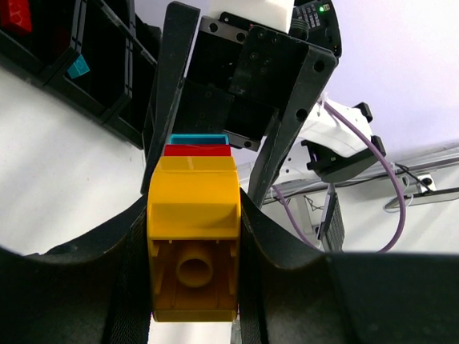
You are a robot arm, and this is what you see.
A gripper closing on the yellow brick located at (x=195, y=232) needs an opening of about 3.0 cm.
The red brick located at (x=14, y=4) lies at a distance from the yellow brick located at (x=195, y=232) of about 46.7 cm.
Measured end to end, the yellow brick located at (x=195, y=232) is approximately 7.2 cm.
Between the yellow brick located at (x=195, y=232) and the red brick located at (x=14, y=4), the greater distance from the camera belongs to the red brick.
